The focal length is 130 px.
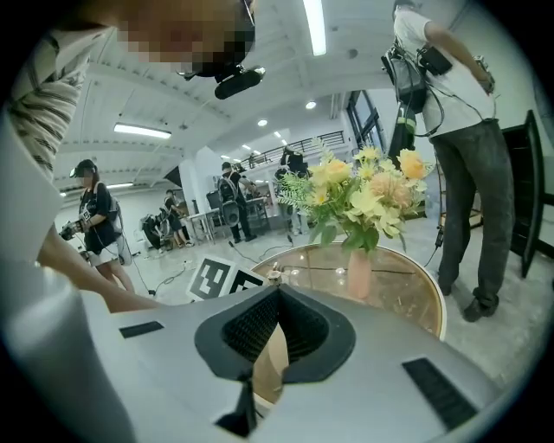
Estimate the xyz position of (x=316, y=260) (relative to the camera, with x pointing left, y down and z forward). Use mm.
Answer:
(-186, 197, 609)

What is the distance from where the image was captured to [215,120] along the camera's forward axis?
2318 millimetres

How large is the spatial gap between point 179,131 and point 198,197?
5.790ft

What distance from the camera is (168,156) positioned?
2.865 metres

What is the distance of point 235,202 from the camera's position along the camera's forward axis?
2288 mm

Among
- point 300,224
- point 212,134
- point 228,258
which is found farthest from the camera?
point 212,134

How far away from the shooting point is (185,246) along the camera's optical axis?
3.219 metres

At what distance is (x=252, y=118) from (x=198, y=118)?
117.7 cm

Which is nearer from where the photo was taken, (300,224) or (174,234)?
(300,224)

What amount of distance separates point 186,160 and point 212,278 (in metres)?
4.755

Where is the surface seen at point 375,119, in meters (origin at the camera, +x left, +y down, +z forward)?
(-3.289, -3.425, 3.157)

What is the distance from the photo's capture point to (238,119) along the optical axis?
8.160 feet

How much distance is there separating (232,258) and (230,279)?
73.25 inches

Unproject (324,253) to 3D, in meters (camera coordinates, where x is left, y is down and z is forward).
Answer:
(-0.223, 0.159, 0.607)

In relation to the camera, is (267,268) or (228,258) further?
(228,258)

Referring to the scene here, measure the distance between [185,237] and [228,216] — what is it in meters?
2.009

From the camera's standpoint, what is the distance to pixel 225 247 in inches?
95.16

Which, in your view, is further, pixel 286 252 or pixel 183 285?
pixel 183 285

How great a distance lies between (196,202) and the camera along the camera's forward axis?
3.688m

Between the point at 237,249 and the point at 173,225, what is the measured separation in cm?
243.2

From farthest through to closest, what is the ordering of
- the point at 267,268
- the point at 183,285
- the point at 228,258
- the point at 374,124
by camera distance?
the point at 374,124, the point at 228,258, the point at 183,285, the point at 267,268

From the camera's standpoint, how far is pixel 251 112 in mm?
2367

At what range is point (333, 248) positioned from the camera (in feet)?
1.949
